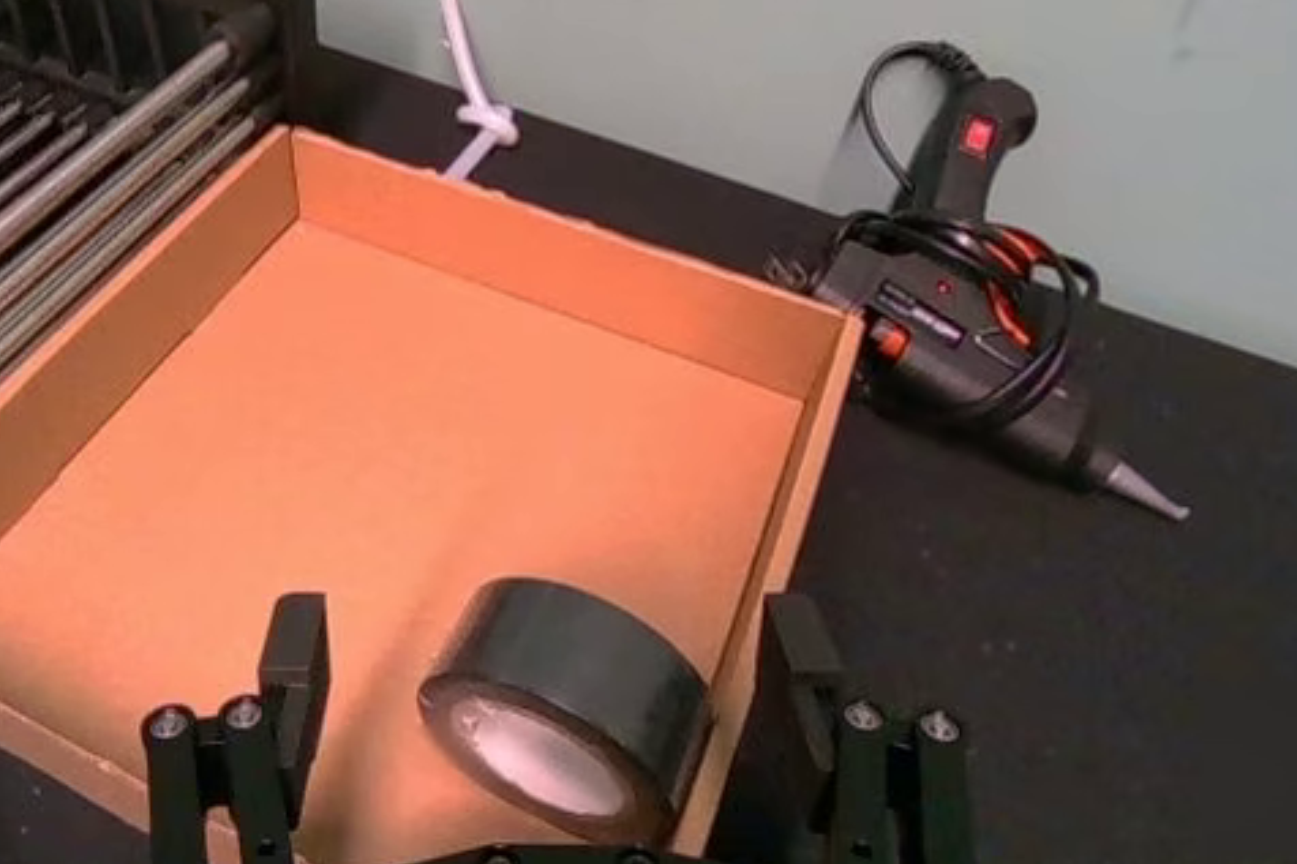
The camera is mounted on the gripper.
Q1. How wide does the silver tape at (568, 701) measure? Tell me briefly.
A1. The silver tape at (568, 701) is roughly 5.4 cm across.

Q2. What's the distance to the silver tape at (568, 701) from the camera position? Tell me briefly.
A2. Relative to the camera, the silver tape at (568, 701) sits at a depth of 20.2 cm.

